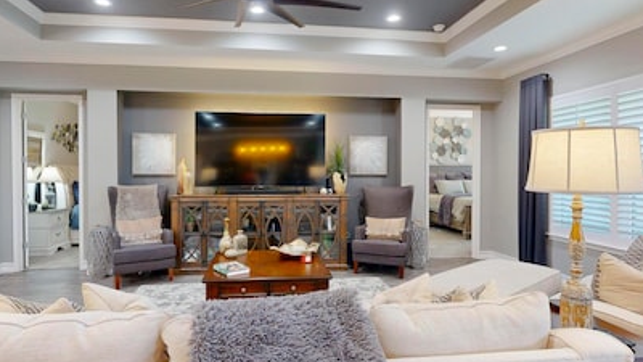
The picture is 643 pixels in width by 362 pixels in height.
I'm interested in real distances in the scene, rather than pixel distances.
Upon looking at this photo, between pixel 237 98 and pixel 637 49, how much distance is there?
4.23 metres

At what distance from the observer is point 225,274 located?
2.99 metres

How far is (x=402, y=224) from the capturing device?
4869 millimetres

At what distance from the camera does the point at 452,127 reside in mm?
9340

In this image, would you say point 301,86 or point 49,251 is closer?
point 301,86

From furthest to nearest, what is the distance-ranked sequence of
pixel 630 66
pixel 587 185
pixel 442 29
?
pixel 442 29 > pixel 630 66 > pixel 587 185

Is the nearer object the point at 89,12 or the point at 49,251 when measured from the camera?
the point at 89,12

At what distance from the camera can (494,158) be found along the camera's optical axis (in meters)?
5.69

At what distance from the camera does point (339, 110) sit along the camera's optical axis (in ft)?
18.1

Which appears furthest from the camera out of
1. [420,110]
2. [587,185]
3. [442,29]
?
[420,110]

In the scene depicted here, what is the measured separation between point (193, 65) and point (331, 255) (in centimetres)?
285

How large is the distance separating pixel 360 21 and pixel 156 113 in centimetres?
284

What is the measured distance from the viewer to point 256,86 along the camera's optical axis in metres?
4.90

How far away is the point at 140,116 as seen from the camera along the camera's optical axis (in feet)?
16.8

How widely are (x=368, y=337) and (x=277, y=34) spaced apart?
12.6ft

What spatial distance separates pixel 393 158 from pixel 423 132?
56 cm

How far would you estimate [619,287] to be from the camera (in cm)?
195

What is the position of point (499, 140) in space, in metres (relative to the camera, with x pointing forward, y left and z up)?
(5.59, -2.41, 0.56)

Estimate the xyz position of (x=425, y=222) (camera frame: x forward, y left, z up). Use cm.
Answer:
(530, -133, -53)

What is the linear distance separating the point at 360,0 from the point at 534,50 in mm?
2124

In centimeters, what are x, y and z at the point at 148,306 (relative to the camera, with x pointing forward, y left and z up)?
(138, 60, -43)

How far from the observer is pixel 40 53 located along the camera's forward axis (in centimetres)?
432
